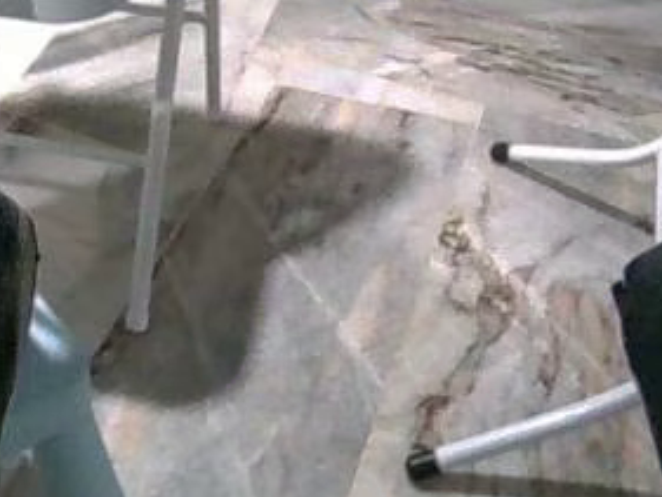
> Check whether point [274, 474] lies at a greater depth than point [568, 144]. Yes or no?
no
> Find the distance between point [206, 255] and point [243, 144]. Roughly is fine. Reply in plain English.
About 23 cm, straight-line.
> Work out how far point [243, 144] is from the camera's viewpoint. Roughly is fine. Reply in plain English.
The depth is 133 cm.
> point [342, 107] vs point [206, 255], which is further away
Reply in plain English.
I'd go with point [342, 107].
